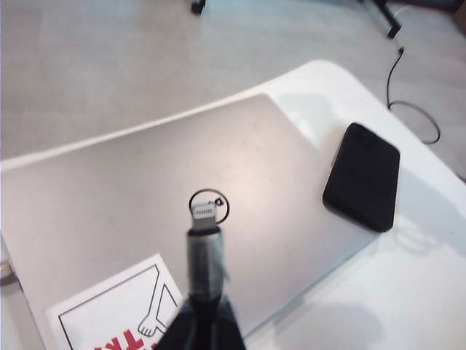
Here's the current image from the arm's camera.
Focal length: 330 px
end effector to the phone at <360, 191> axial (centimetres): 25.6
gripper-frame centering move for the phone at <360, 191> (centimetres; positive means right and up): 14.3, -11.7
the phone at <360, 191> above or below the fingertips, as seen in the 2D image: above
